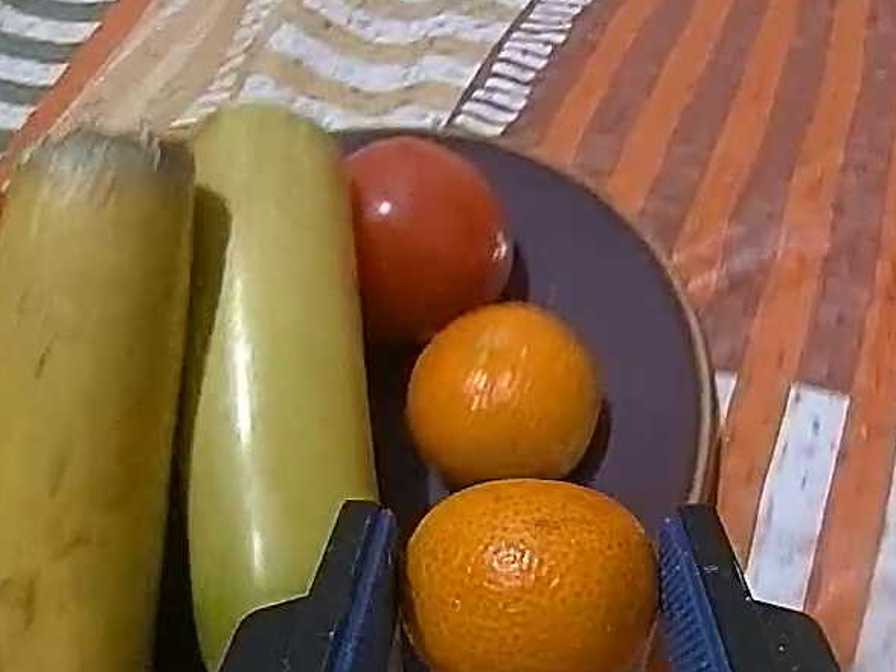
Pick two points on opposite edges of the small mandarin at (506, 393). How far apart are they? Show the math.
Actual size ≈ 3.7 cm
Endpoints: (406, 401), (600, 386)
Size in pixels = √((600 − 406)² + (401 − 386)²) = 195 px
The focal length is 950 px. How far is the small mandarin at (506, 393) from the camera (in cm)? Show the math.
Depth = focal length × actual size ÷ size in pixels = 950 × 3.7 ÷ 195 = 18.0 cm
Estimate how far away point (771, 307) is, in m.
0.203
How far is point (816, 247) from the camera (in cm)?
21.2
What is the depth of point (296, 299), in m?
0.165
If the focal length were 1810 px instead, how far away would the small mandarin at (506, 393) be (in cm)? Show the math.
Depth = focal length × actual size ÷ size in pixels = 1810 × 3.7 ÷ 195 = 34.3 cm
